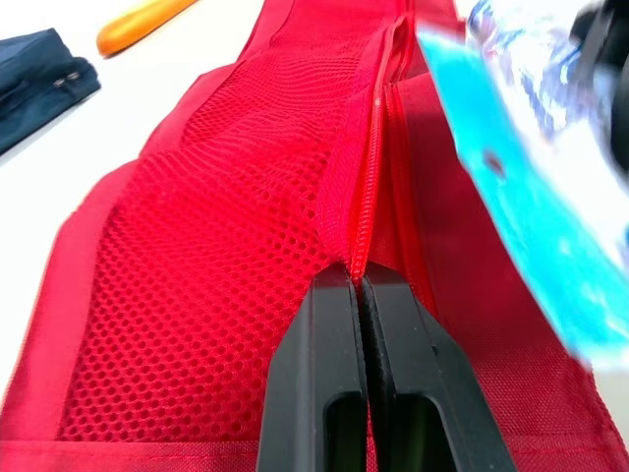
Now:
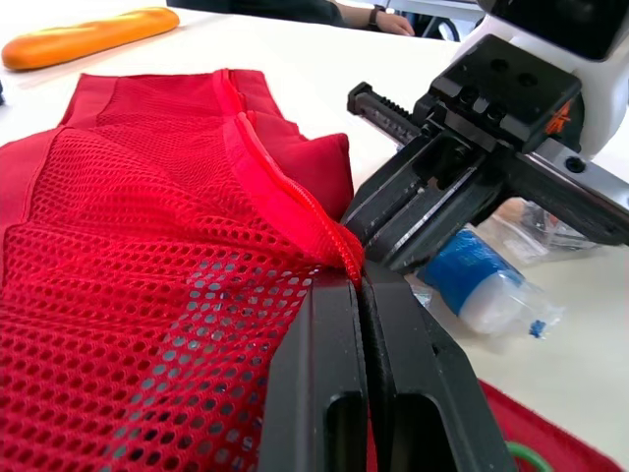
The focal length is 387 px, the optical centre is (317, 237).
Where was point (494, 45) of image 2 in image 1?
out of view
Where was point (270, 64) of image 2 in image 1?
out of view
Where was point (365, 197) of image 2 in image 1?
moved
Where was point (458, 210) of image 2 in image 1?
moved
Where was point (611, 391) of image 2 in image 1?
out of view
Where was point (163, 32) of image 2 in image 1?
out of view
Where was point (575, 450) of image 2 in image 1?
out of view
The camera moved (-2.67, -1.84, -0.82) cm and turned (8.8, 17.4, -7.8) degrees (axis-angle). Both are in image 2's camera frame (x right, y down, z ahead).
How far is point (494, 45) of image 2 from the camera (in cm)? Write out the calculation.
Same point in image 1: out of view, so can't triangulate
Depth ≈ 13.1 cm
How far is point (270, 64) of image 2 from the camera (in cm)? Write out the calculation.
Same point in image 1: out of view, so can't triangulate
Depth ≈ 41.9 cm
